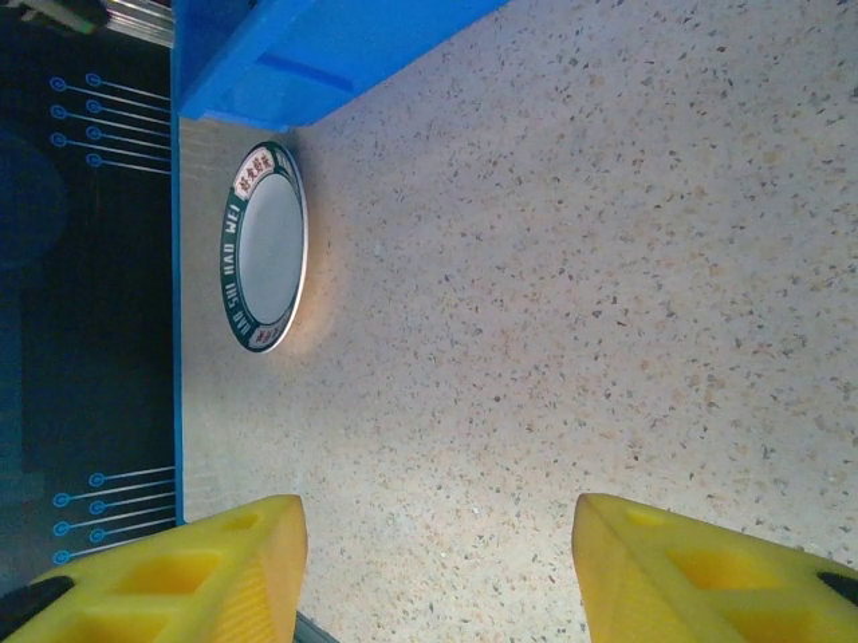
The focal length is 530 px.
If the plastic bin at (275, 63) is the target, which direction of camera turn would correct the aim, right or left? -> Left.
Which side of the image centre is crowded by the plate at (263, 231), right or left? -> Left.
